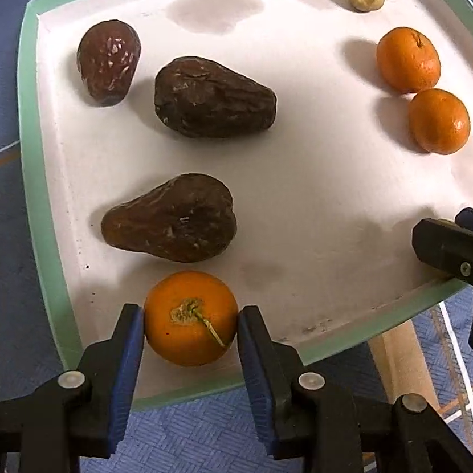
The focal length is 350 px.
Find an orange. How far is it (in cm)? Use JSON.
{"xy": [191, 310], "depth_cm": 11.4}
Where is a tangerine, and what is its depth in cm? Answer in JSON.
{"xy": [406, 56], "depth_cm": 14.0}
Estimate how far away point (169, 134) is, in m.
0.168
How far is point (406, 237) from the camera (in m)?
0.144
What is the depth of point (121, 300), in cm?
14.9
